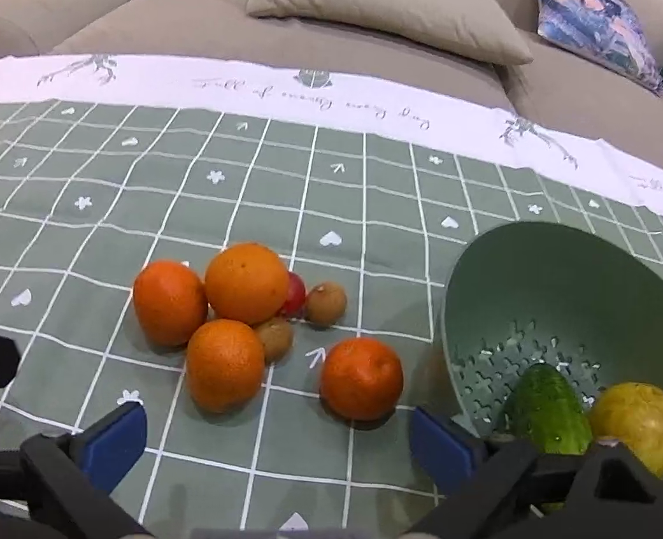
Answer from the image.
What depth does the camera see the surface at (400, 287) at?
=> 31.9cm
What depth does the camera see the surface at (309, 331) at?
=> 28.3cm
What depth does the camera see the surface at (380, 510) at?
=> 21.0cm
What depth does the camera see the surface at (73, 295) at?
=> 26.8cm
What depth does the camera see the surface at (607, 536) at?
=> 5.2cm
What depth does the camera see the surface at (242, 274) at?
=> 23.6cm
